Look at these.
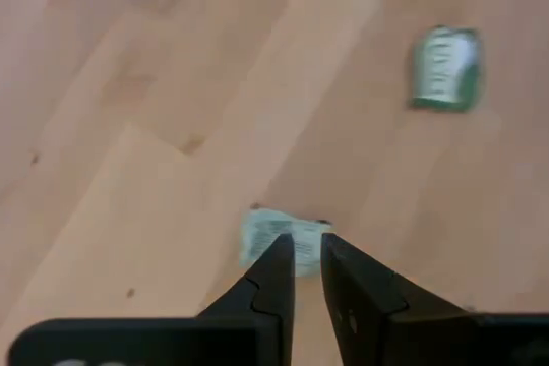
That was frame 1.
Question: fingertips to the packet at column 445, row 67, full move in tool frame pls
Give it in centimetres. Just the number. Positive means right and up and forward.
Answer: [+8.1, +5.5, +9.0]

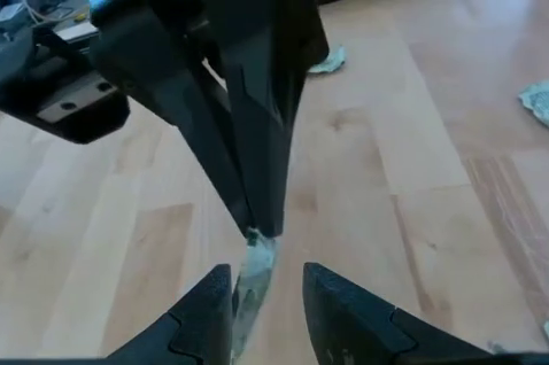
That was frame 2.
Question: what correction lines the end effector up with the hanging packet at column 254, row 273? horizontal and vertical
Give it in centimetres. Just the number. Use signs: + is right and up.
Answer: [-0.3, +0.2]

